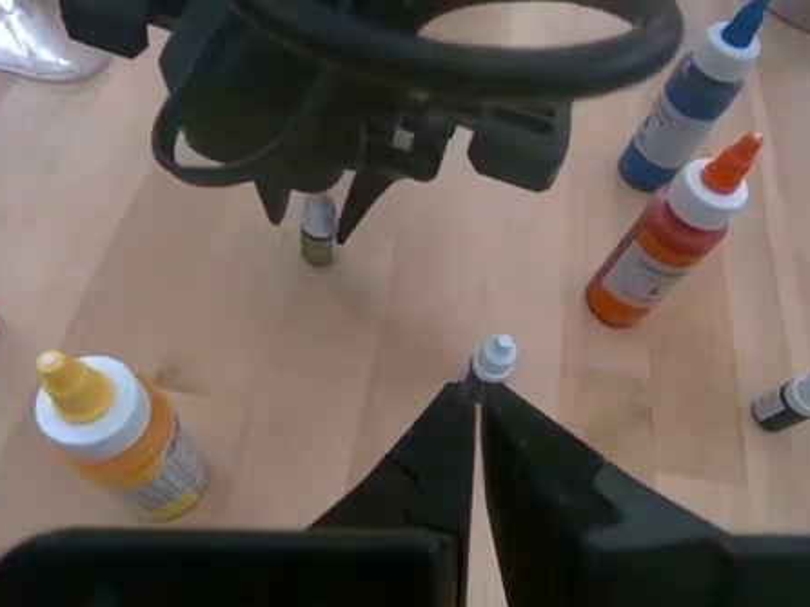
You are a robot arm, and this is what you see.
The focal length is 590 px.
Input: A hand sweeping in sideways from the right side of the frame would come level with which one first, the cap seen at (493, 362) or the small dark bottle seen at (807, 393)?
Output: The small dark bottle
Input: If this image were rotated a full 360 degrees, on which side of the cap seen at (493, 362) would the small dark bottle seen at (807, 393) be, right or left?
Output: Right
